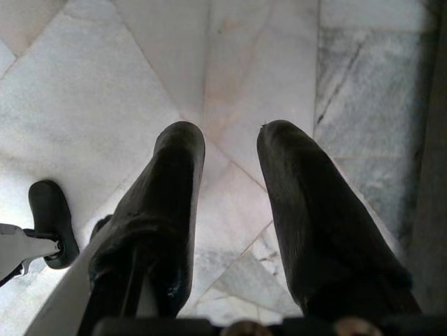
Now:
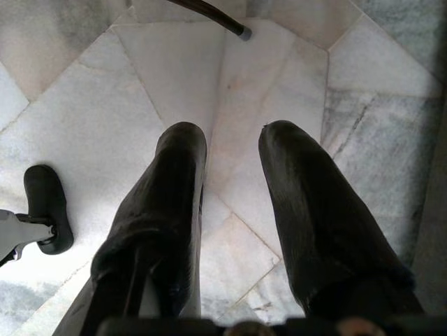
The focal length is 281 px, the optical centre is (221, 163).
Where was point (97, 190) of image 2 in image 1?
[92, 145]
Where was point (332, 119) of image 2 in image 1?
[326, 60]
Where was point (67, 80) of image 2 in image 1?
[53, 32]
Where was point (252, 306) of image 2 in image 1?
[258, 257]
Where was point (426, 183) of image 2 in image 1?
[426, 120]
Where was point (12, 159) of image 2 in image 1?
[3, 117]
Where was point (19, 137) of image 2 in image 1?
[9, 95]
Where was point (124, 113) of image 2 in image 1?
[114, 64]
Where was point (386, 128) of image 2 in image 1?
[382, 66]
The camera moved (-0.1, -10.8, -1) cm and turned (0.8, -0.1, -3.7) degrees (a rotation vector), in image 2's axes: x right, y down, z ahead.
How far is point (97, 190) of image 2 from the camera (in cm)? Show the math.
Match in image 1: (92, 145)
Lens distortion: small
Without the rotation = (92, 145) rotated by (-0.8, 0.1, 3.7) degrees = (94, 141)
Disparity in y = 141 - 190 = -49 px
Pixels from centre = 141 - 163 = -22 px
Depth = (focal length · move down - pixels from centre · move ahead) / disparity = (281 · (-10.8) - (-22) · (-1)) / (-49) = (-3034.8 - 22) / (-49) = -3056.8 / (-49) = 62.4 cm
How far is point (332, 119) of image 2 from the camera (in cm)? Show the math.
Match in image 1: (326, 60)
Lens distortion: small
Without the rotation = (326, 60) rotated by (-0.8, 0.1, 3.7) degrees = (332, 71)
Disparity in y = 71 - 119 = -48 px
Pixels from centre = 71 - 163 = -92 px
Depth = (focal length · move down - pixels from centre · move ahead) / disparity = (281 · (-10.8) - (-92) · (-1)) / (-48) = (-3034.8 - 92) / (-48) = -3126.8 / (-48) = 65.1 cm
